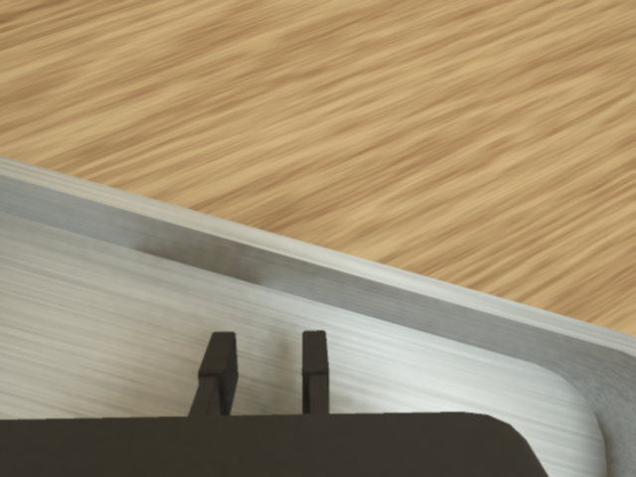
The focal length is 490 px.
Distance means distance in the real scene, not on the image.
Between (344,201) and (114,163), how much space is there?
8.7 cm

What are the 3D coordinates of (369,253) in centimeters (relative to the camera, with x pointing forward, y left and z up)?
(18.0, -1.9, -0.6)

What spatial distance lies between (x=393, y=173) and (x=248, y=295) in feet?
0.242

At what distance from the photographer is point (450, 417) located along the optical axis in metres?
0.062

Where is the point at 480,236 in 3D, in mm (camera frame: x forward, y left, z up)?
(186, -62, 1)

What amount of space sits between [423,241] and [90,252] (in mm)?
119

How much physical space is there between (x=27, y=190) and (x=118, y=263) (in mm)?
41

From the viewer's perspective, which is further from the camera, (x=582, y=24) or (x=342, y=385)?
(x=582, y=24)

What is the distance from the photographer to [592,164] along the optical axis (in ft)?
0.659

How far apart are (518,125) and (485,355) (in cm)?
9.8

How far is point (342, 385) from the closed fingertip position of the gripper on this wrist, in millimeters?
41

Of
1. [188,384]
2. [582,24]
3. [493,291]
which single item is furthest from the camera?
[582,24]

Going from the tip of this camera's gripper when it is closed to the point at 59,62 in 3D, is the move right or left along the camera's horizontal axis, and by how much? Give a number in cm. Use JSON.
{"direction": "left", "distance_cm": 9.0}

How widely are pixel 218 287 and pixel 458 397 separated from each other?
8.9 centimetres

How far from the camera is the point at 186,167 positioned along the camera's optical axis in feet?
0.604

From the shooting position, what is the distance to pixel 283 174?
187 mm

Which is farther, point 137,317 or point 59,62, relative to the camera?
point 59,62

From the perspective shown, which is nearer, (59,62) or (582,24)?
(59,62)

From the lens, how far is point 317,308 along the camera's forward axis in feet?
0.553

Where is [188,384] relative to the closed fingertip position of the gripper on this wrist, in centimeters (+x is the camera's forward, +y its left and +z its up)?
(2.7, 2.9, -1.6)

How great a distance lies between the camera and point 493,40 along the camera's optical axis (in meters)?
0.217

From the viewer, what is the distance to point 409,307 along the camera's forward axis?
14.3cm

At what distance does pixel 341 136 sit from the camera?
19.4cm

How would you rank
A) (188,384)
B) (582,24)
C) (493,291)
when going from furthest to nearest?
(582,24) > (493,291) > (188,384)

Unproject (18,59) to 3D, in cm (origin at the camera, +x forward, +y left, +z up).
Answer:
(19.2, 11.8, 7.1)

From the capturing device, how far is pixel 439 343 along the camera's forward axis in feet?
0.553
